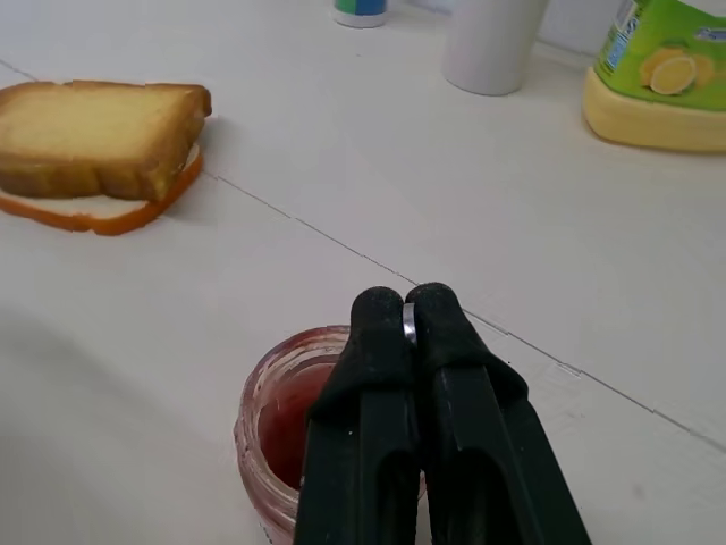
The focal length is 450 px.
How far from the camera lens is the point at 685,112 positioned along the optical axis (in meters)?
0.329

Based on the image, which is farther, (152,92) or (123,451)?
(152,92)

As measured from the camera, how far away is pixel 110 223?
252mm

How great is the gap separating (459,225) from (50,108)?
27.4cm

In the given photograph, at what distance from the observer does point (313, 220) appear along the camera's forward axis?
28.0 centimetres

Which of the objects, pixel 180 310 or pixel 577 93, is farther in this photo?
pixel 577 93

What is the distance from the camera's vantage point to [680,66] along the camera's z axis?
1.002 ft

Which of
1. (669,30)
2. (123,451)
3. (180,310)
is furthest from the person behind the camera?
(669,30)

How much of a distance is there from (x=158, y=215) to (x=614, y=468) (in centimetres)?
27.3

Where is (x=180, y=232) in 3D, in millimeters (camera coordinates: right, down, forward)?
(-105, -25, 263)

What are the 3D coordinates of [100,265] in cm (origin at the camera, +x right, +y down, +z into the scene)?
(-14.1, -0.5, 24.2)

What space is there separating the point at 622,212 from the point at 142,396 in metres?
0.318

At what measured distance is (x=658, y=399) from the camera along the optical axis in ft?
0.711

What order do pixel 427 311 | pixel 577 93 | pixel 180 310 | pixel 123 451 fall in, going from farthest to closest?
pixel 577 93, pixel 180 310, pixel 123 451, pixel 427 311

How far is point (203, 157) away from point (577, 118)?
0.318m

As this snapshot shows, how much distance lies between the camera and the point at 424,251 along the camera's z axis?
27.0 cm

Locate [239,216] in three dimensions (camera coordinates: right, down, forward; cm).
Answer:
(-7.3, -3.6, 27.6)

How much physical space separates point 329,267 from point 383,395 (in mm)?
195

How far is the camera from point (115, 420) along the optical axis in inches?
7.50

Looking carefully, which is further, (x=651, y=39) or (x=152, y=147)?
(x=651, y=39)

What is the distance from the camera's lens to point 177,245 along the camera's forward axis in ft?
0.841

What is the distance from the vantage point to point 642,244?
289mm
